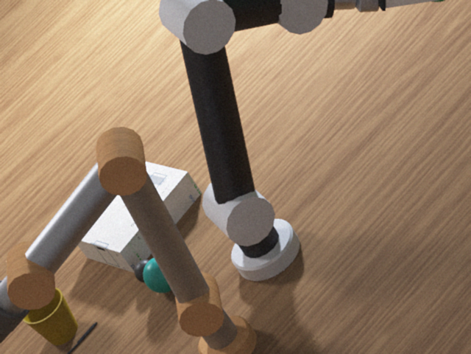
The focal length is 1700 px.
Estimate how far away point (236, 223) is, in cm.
288.6
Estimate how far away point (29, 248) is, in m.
2.647
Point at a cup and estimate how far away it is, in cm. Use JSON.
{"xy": [54, 320], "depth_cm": 306.6}
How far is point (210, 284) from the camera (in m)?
2.804
